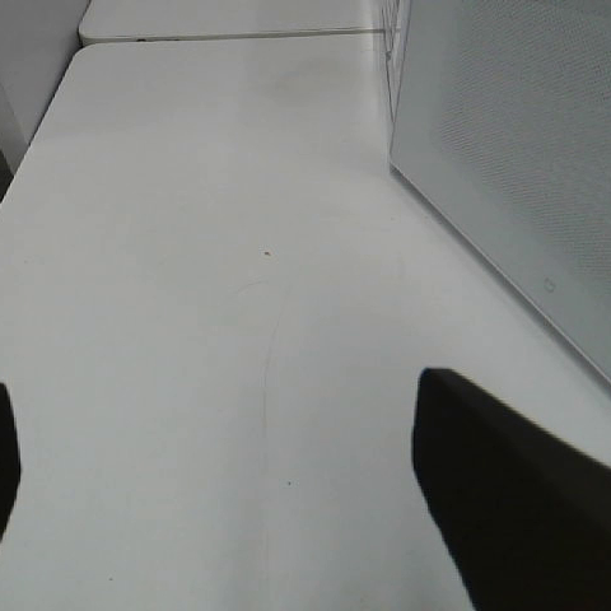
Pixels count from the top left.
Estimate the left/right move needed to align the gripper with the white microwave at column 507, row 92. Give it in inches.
right 6.9
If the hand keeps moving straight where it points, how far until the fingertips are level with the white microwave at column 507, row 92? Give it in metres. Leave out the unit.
0.282
